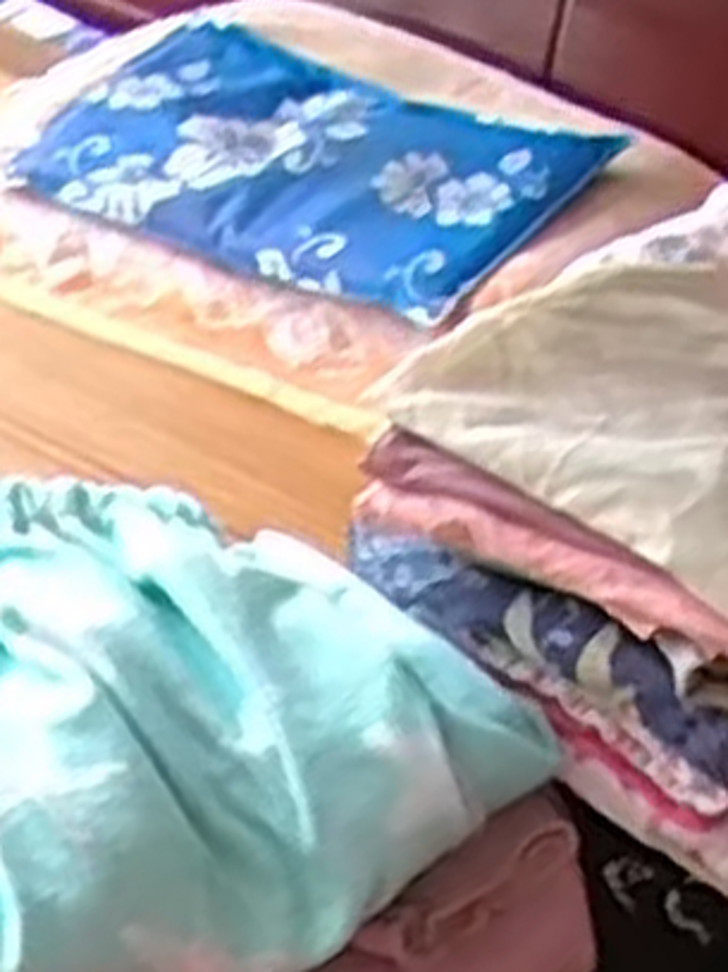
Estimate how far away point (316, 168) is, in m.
1.200
